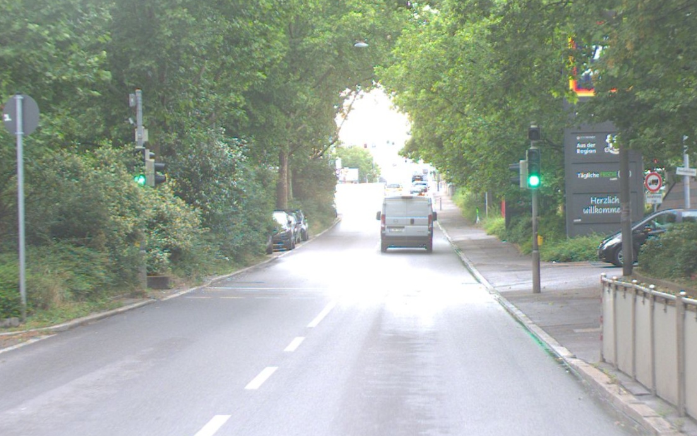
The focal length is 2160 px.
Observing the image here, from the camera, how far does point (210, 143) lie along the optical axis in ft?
196

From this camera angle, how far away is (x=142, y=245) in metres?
39.6

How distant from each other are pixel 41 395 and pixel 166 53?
1239 inches

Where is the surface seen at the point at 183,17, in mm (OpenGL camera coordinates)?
(-3742, 4510, -49355)

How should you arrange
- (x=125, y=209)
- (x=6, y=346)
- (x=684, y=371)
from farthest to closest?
1. (x=125, y=209)
2. (x=6, y=346)
3. (x=684, y=371)

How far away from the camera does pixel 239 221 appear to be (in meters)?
60.3

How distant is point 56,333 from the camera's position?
28535 mm

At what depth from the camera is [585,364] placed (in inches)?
934

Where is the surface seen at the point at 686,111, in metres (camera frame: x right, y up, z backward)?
(6.68, 2.10, -42.51)

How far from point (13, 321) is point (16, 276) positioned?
0.81 meters

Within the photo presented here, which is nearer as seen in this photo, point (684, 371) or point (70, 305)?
point (684, 371)

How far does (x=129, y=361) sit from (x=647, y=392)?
729 centimetres

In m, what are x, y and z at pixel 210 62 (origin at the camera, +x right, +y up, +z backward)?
(-3.39, 3.80, -53.65)

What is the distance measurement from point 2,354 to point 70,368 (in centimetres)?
270

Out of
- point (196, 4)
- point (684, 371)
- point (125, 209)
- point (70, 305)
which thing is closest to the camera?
point (684, 371)

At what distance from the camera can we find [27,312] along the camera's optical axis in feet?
99.0

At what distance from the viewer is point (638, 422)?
18.1 meters

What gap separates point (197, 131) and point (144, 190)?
1796cm

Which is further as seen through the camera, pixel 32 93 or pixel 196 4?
pixel 196 4

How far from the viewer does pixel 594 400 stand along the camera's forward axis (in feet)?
61.5

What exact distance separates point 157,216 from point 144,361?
53.5 ft

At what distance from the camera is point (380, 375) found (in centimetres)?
2181

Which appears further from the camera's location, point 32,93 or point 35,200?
point 35,200
